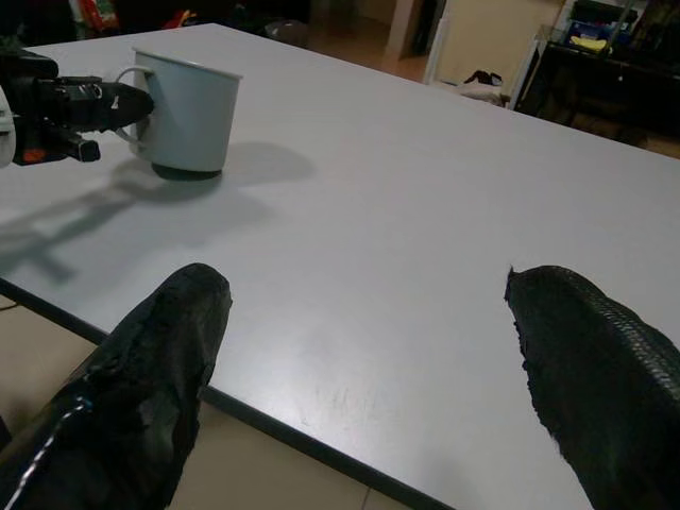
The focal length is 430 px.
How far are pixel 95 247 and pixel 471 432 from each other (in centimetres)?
26.8

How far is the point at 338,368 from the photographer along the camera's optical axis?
24.7cm

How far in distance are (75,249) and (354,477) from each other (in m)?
0.233

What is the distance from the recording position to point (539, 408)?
8.8cm

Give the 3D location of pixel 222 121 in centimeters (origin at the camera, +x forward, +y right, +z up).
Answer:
(35.5, -9.7, 10.6)

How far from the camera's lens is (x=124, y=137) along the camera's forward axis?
320 mm

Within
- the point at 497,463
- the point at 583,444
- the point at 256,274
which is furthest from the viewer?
the point at 256,274

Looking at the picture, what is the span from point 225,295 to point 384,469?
0.492 ft

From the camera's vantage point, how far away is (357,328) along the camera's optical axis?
10.66 inches

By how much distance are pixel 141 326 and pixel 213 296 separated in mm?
20

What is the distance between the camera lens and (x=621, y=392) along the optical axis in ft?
0.211

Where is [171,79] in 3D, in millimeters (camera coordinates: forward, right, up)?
(315, -124, 126)

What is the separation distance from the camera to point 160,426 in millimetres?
65

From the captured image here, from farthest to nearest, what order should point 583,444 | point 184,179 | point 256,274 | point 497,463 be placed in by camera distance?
1. point 184,179
2. point 256,274
3. point 497,463
4. point 583,444

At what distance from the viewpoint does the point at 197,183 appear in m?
0.380

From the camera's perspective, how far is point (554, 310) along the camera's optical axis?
82mm

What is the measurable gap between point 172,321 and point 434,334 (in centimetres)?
22.4

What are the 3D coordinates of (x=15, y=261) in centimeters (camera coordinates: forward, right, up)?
(27.8, -21.0, -0.7)

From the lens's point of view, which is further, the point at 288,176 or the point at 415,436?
the point at 288,176

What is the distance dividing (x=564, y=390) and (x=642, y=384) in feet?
0.067

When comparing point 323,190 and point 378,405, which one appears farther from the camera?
point 323,190

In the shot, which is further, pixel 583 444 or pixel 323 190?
pixel 323 190

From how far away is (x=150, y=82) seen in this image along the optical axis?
0.316m
